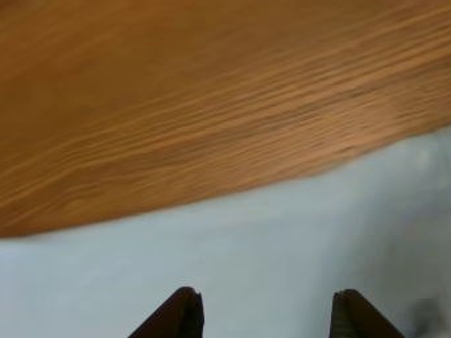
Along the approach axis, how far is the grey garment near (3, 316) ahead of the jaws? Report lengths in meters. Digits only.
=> 0.156
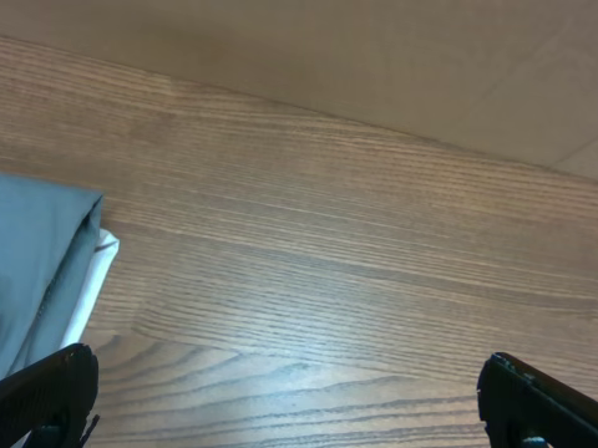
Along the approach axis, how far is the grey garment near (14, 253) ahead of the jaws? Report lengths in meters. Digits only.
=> 0.136
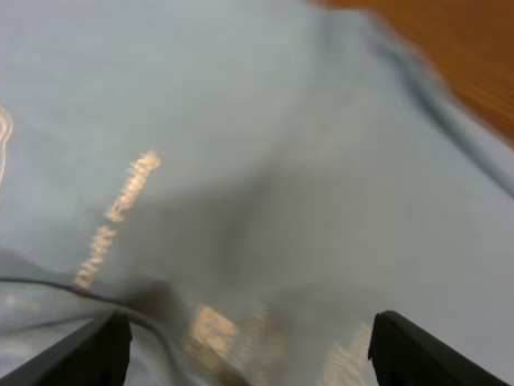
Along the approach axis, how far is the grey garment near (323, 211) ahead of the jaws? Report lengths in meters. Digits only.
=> 0.078
